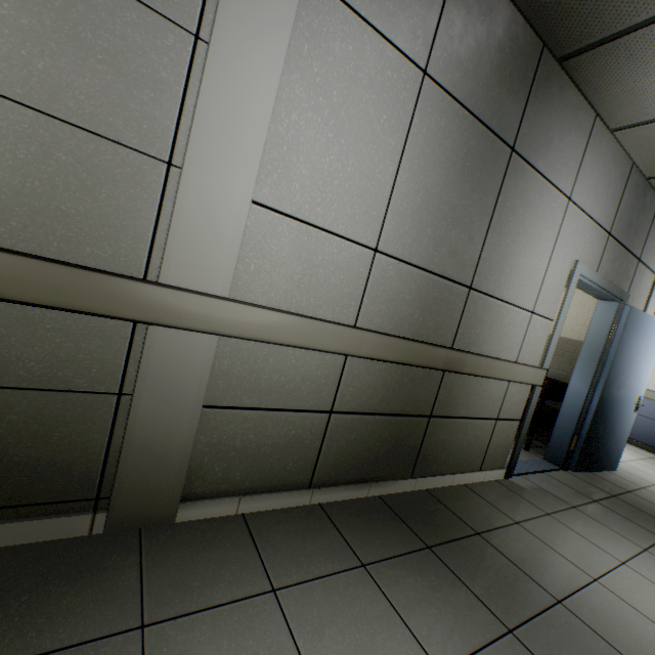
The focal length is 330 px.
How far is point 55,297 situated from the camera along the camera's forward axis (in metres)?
1.19

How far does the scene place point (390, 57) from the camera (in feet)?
5.56

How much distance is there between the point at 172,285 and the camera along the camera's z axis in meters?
1.39

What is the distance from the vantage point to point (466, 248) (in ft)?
7.49

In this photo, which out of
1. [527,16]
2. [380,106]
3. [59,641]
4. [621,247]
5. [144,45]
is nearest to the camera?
[59,641]

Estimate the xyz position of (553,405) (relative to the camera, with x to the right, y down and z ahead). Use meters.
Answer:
(3.35, 1.16, 4.86)

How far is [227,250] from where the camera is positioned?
1.47 meters

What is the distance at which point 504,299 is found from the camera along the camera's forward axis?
263 centimetres

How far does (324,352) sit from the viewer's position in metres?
1.83

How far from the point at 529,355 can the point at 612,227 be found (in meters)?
1.63

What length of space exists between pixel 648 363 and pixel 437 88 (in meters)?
4.49

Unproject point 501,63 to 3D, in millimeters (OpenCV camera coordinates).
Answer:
(1110, -1677, 2084)

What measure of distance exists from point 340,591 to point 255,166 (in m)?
1.95

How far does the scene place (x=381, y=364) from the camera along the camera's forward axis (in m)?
2.12

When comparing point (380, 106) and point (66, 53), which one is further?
point (380, 106)

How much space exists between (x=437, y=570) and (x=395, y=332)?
1.34 m

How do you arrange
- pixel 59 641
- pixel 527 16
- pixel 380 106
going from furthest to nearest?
pixel 527 16 → pixel 380 106 → pixel 59 641

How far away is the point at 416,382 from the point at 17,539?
217 centimetres

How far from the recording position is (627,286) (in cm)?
377

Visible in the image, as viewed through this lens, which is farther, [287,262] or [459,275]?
[459,275]

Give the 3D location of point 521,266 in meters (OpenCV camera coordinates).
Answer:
(1.57, -0.49, 2.66)

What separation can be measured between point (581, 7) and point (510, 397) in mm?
2749

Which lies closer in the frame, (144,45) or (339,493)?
(144,45)
